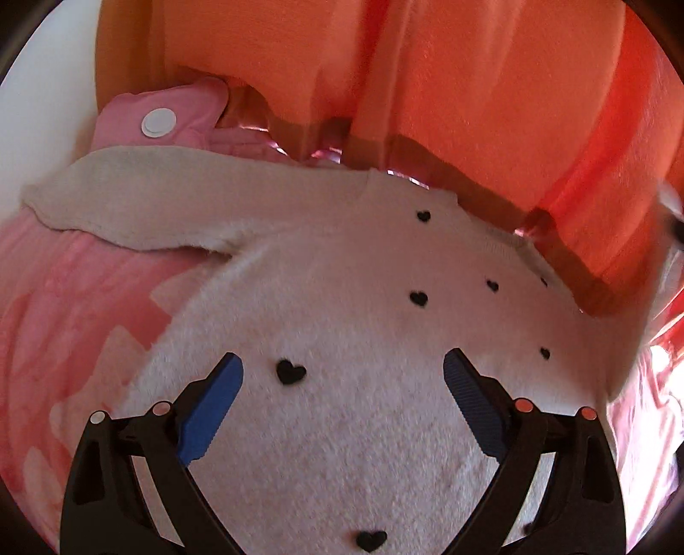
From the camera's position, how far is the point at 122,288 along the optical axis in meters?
0.16

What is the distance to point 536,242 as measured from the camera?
1.068 ft

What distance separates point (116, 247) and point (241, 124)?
0.21 meters

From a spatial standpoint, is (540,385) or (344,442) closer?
(344,442)

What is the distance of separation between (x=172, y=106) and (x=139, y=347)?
27.5cm

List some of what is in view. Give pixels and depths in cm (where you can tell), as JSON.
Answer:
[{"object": "white round button", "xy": [158, 121], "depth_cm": 21.3}, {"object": "small fluffy white sweater", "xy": [342, 299], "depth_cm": 19.9}, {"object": "orange-red curtain", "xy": [449, 85], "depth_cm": 20.1}, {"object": "pink blanket", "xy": [64, 307]}, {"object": "white wall", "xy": [38, 106]}]

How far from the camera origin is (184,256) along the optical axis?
197 millimetres

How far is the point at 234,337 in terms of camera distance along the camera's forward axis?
0.15 meters

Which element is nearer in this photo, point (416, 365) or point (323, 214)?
point (416, 365)

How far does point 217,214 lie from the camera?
23.0 cm

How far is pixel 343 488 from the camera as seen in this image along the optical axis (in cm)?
11.1

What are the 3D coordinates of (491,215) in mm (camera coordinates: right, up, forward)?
(205, 95, 313)

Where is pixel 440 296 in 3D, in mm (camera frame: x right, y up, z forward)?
(91, -11, 231)

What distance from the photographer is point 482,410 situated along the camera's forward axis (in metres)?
0.07

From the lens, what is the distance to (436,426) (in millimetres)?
143

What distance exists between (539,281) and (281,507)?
1.245ft

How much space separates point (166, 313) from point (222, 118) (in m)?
0.25

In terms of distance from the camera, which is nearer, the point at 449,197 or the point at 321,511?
the point at 321,511
